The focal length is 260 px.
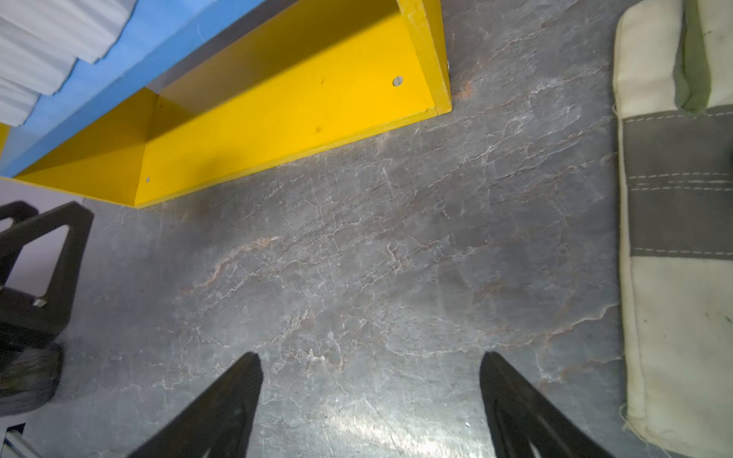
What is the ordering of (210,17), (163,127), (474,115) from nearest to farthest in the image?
(210,17), (474,115), (163,127)

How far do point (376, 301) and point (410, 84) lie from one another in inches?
6.88

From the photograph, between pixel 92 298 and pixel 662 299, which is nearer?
pixel 662 299

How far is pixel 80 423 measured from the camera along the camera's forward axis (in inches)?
15.25

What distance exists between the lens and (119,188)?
397 mm

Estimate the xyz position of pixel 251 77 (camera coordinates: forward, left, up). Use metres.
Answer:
(0.330, 0.149, 0.184)

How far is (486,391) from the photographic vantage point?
3.63 inches

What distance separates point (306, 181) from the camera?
269 millimetres

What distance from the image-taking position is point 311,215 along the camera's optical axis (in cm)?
25.8

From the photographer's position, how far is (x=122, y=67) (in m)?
0.165

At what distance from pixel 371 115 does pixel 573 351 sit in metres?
0.217

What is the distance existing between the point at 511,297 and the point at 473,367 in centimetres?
5.0

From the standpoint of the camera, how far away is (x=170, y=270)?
13.98 inches

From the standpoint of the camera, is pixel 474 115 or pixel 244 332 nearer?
pixel 474 115

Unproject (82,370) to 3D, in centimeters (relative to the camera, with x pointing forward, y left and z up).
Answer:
(41.5, 44.9, -20.9)

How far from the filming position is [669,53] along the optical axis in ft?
0.482

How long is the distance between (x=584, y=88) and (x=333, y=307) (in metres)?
0.240

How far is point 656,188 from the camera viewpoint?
0.140 m

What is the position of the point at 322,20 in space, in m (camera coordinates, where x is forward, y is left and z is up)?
(0.286, 0.050, 0.221)

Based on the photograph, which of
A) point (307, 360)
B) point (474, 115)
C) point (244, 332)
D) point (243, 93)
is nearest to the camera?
point (474, 115)

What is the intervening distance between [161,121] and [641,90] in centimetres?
58.0

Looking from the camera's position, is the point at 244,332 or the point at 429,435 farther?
the point at 244,332

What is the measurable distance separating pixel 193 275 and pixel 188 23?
0.279 meters
